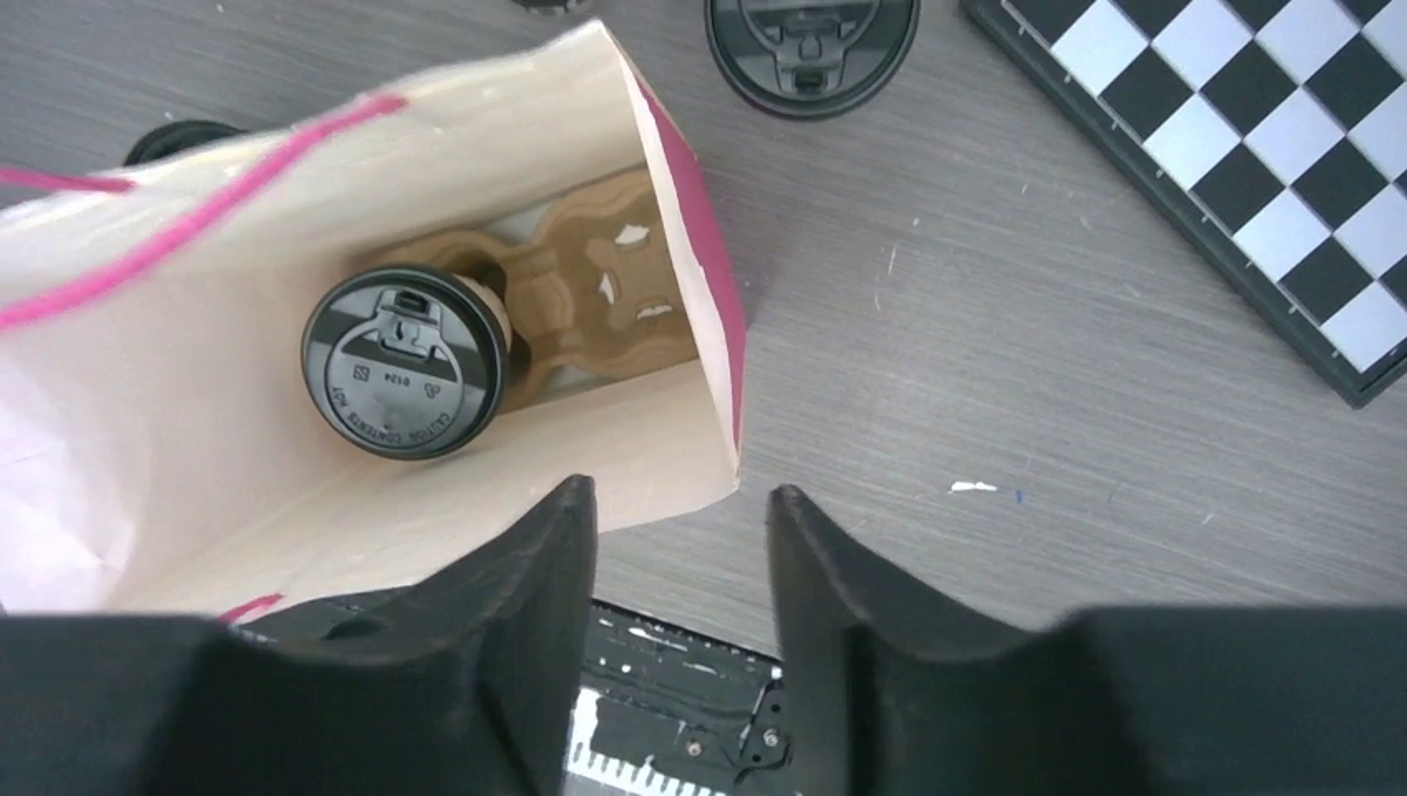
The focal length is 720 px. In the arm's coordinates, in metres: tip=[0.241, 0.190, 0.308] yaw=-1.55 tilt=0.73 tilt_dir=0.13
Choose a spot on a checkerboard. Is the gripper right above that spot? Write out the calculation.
Checkerboard: pixel (1238, 95)
Going straight down, the gripper lands at: (732, 365)
Offset right in the picture ≈ 0.265 m
Offset up in the picture ≈ 0.148 m
Picture right, in the arm's axes = (cos(yaw), sin(yaw)) = (cos(-1.55), sin(-1.55)) = (0.021, -1.000)
Picture up, in the arm's axes = (-sin(yaw), cos(yaw)) = (1.000, 0.021)
Move = offset right × picture right + offset up × picture up = 0.265 × (0.021, -1.000) + 0.148 × (1.000, 0.021) = (0.154, -0.262) m
Target = tip + move = (0.241, 0.190) + (0.154, -0.262) = (0.395, -0.072) m
Distance to move = √(0.154² + (-0.262)²) = 0.304 m
Lined up (within 0.02 m)? 0.304 ≥ 0.02, so no
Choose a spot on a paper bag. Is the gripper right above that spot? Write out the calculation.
Paper bag: pixel (193, 501)
Going straight down, the gripper lands at: (732, 365)
Offset right in the picture ≈ -0.191 m
Offset up in the picture ≈ -0.034 m
Picture right, in the arm's axes = (cos(yaw), sin(yaw)) = (cos(-1.55), sin(-1.55)) = (0.021, -1.000)
Picture up, in the arm's axes = (-sin(yaw), cos(yaw)) = (1.000, 0.021)
Move = offset right × picture right + offset up × picture up = -0.191 × (0.021, -1.000) + (-0.034) × (1.000, 0.021) = (-0.038, 0.190) m
Target = tip + move = (0.241, 0.190) + (-0.038, 0.190) = (0.203, 0.380) m
Distance to move = √((-0.038)² + 0.190²) = 0.194 m
Lined up (within 0.02 m)? 0.194 ≥ 0.02, so no
